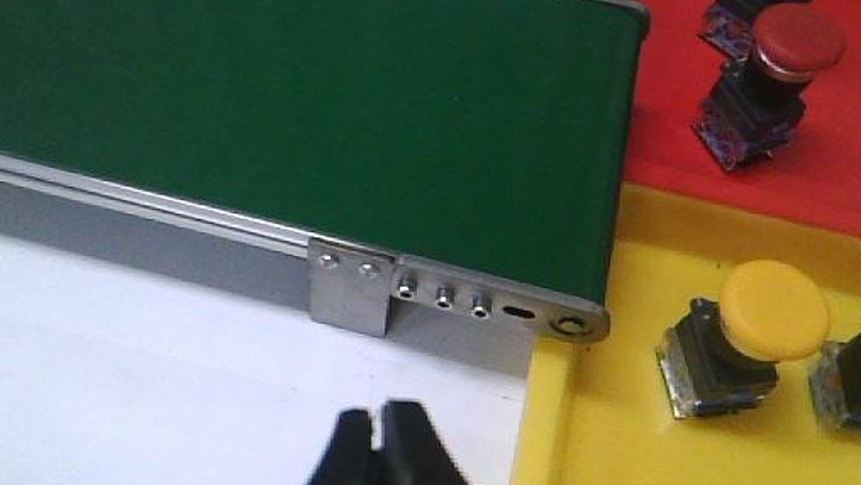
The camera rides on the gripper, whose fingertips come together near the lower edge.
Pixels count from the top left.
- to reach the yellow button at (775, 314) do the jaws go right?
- Yes
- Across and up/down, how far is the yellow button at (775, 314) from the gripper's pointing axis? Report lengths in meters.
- Shift 0.132 meters to the right and 0.052 meters down.
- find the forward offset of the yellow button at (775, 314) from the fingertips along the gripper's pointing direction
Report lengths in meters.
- Still 0.163 meters.
